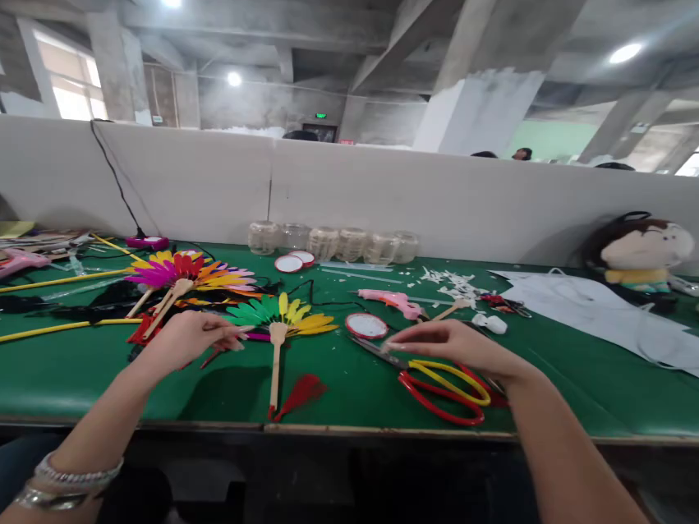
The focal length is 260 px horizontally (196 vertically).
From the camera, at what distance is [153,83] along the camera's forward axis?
444.5 cm

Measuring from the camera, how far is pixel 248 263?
2.132ft

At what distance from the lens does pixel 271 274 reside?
0.606 metres

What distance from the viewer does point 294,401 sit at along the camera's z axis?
1.046 ft

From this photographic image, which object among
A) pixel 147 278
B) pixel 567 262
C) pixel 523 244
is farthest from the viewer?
pixel 567 262

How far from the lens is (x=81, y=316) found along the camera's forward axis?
350 mm

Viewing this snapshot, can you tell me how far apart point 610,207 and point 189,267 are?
119.3 cm

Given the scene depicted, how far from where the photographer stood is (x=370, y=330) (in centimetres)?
48.0

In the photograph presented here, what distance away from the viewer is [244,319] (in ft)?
1.387

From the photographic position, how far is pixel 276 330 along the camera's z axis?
41.2 cm

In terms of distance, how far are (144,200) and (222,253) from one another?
0.292m

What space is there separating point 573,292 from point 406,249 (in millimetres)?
443

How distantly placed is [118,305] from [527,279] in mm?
1007

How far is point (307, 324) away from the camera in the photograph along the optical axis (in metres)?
0.453

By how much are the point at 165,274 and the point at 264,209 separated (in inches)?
13.96

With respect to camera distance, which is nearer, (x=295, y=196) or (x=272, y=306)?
(x=272, y=306)

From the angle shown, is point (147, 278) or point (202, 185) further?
point (202, 185)

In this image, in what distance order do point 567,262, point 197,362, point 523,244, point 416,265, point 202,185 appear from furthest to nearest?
point 567,262, point 523,244, point 416,265, point 202,185, point 197,362

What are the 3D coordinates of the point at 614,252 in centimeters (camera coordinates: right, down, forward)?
(73.7, -4.2, 92.3)

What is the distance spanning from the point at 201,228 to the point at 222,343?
53.9 cm

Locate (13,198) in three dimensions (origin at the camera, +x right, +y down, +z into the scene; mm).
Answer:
(-1028, -255, 578)

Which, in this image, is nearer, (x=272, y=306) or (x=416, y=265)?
(x=272, y=306)

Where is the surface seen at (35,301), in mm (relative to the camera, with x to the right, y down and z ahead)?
(-552, 96, 357)
